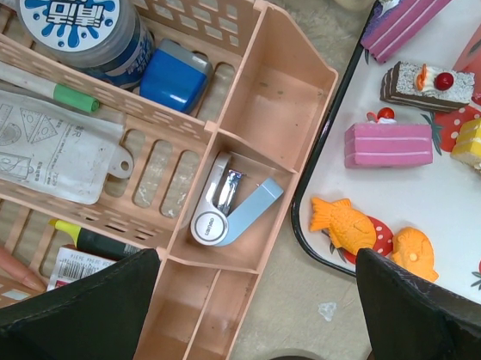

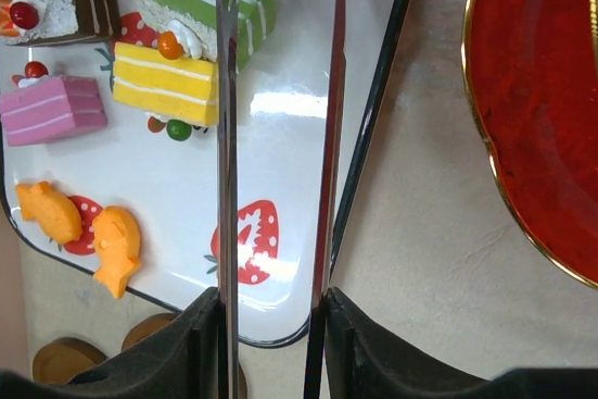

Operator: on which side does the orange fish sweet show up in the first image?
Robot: right
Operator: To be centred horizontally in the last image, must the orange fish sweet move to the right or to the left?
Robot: right
